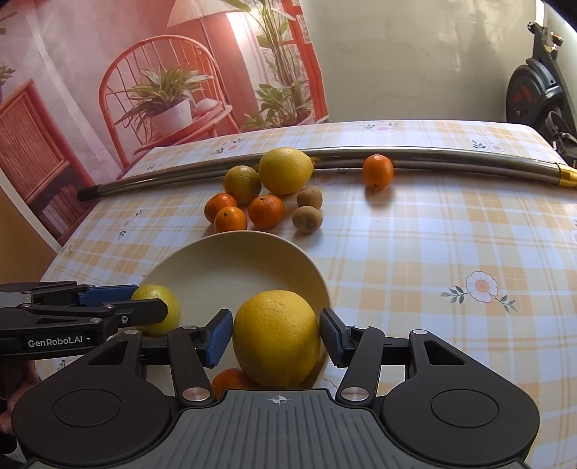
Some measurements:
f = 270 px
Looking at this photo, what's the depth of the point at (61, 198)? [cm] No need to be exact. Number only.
58
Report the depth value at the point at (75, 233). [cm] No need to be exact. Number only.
46
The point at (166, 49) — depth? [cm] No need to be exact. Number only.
59
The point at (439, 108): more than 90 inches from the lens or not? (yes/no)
no
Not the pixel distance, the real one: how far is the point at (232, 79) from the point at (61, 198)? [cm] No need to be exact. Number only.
68
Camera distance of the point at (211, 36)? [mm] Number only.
658
